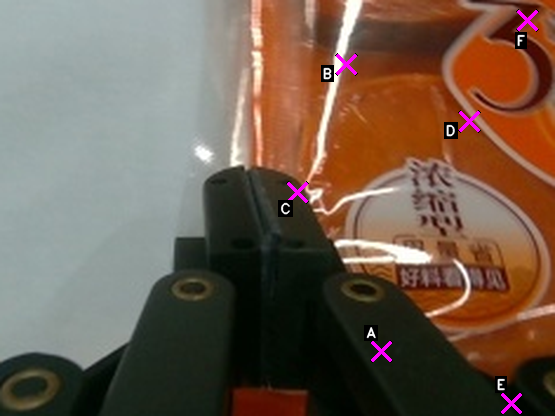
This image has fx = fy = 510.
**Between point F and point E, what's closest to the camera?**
point E

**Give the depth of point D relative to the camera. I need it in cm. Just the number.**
10.8

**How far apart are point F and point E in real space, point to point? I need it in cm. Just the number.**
8.3

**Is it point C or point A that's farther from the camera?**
point C

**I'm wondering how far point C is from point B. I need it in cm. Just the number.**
3.1

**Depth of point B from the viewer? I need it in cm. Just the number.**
11.1

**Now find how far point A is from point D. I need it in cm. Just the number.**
6.1

